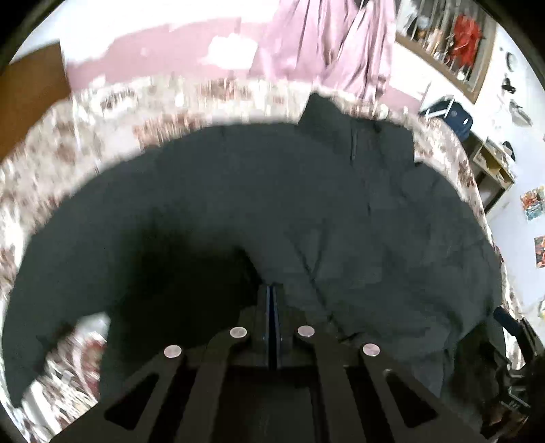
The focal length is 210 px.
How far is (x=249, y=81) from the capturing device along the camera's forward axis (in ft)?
1.885

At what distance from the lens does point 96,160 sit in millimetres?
215

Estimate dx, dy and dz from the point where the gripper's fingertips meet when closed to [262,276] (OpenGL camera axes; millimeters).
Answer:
(-4, 8, -16)

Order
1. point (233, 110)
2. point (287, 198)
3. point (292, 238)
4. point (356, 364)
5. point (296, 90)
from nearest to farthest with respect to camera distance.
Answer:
point (356, 364)
point (292, 238)
point (287, 198)
point (233, 110)
point (296, 90)

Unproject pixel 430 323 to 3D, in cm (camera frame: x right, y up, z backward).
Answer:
(15.5, -8.3, -14.5)

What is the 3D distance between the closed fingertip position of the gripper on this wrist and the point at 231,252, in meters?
0.044

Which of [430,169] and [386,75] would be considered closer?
[430,169]

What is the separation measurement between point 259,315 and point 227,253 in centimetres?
7.6

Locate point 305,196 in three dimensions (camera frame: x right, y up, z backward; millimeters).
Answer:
(35, 40, -198)

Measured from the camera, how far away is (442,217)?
9.40 inches

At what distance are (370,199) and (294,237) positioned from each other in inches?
4.74

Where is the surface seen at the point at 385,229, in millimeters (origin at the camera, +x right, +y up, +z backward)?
(126, 9, -202)

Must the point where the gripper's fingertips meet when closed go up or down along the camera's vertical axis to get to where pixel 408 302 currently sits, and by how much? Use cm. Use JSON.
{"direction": "down", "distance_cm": 2.6}

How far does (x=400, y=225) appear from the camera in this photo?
21.3 cm

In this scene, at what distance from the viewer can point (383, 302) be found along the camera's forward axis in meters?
0.157

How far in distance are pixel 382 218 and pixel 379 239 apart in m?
0.034

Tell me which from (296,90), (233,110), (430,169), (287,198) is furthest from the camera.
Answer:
(296,90)

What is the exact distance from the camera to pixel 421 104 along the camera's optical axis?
2.738 ft

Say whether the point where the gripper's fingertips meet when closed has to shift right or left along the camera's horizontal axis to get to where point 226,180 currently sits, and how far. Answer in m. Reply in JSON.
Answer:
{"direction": "left", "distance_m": 0.039}

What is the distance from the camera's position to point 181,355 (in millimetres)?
62

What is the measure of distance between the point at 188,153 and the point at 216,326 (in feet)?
0.559

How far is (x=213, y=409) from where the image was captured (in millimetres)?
41

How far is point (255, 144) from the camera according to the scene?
0.739 ft

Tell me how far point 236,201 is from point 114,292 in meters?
0.124

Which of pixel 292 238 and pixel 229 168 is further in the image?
pixel 229 168

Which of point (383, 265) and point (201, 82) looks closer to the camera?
point (383, 265)

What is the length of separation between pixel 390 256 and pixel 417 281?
42 mm
